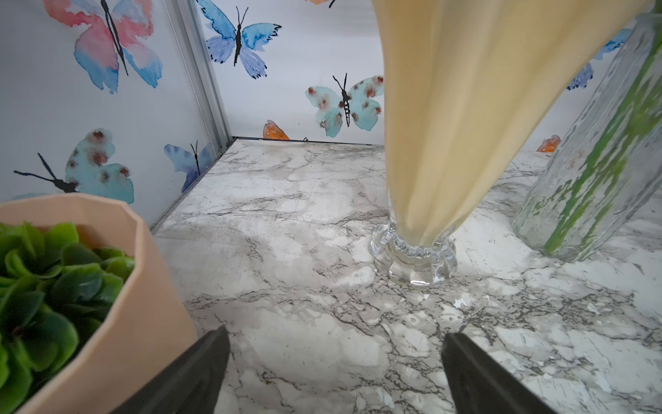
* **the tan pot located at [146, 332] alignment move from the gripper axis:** Left by 7.7 centimetres, up by 0.4 centimetres
